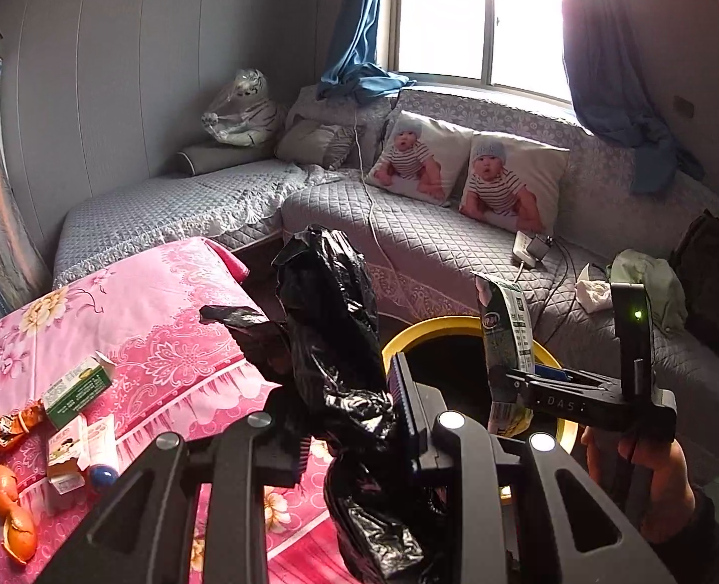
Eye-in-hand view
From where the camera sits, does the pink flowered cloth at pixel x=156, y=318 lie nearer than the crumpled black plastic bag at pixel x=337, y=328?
No.
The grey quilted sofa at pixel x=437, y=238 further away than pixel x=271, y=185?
No.
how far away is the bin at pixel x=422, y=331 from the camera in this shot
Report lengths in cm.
41.3 cm.
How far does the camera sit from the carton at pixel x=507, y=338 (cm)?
24.4 cm.
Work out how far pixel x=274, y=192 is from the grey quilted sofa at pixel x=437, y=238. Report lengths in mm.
701 mm.
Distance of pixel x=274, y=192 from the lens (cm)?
117.8 cm.
